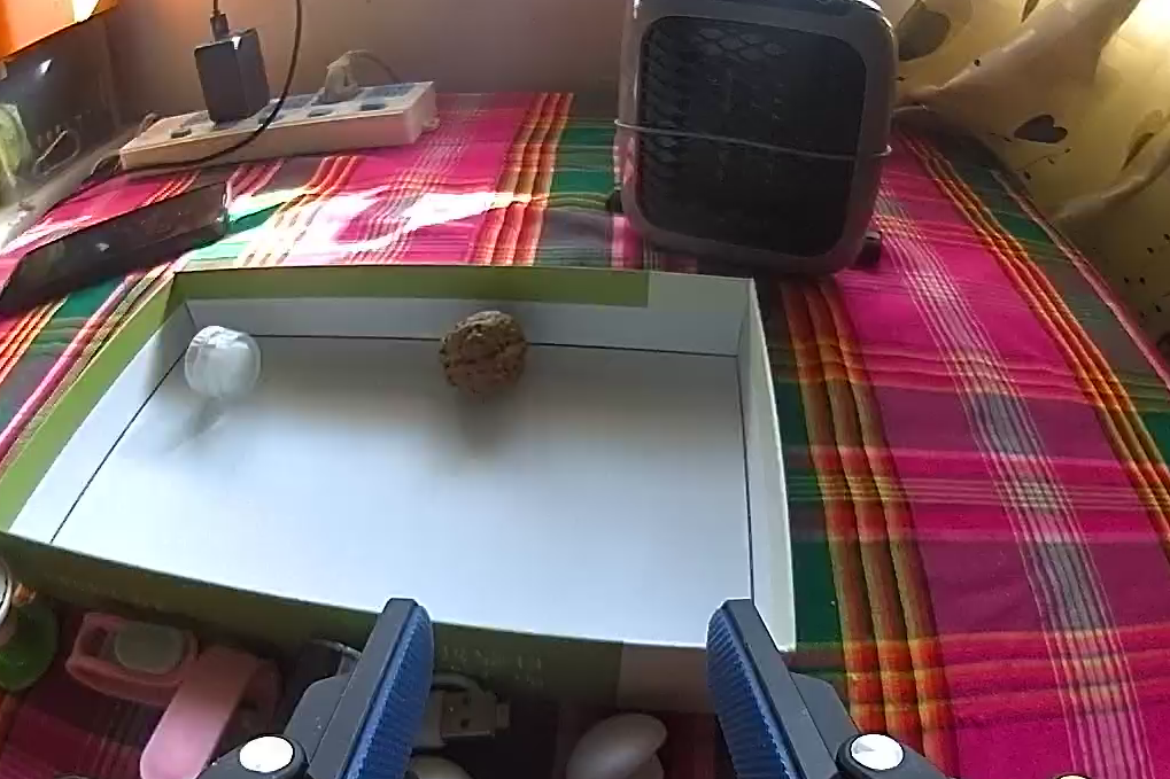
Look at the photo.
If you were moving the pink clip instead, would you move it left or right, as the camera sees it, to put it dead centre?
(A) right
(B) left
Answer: (A)
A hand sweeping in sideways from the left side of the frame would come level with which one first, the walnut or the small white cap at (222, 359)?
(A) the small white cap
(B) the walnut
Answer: (A)
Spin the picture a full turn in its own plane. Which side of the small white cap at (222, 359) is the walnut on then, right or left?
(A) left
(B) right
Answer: (B)
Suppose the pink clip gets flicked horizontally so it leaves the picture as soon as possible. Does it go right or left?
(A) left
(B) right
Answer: (A)
